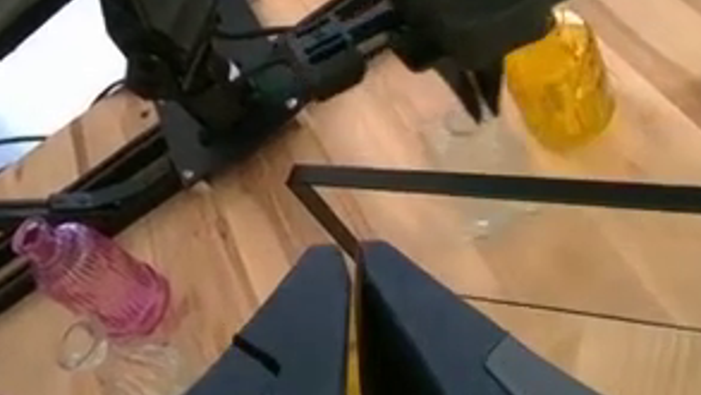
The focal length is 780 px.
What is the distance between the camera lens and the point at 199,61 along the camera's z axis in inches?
23.55

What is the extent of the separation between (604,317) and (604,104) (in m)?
0.150

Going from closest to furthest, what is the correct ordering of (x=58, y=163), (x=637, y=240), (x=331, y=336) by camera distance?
(x=331, y=336) < (x=637, y=240) < (x=58, y=163)

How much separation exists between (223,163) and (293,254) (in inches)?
4.49

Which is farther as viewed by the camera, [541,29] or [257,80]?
[257,80]

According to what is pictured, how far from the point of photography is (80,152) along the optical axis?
30.14 inches

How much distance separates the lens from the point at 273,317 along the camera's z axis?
0.080m

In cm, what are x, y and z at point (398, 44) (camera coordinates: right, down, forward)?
(2.4, -8.0, 40.7)

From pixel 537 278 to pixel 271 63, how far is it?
30.5 cm

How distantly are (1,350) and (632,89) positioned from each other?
21.99 inches

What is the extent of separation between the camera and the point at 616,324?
0.421 m

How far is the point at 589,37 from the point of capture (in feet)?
1.579

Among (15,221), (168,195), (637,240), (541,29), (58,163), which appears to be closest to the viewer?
(541,29)

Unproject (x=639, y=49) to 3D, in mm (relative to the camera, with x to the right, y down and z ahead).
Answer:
(198, -104, 554)

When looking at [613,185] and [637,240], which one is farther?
[637,240]

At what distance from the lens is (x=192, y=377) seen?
570 mm

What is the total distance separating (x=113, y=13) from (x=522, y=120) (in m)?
0.305

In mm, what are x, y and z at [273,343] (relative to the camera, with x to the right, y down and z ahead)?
(-7, 14, 74)

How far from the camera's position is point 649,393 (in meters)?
0.398

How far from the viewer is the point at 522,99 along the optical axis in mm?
510

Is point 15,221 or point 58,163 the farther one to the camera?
point 58,163

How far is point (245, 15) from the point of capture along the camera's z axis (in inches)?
29.07

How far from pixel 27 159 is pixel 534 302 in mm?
560
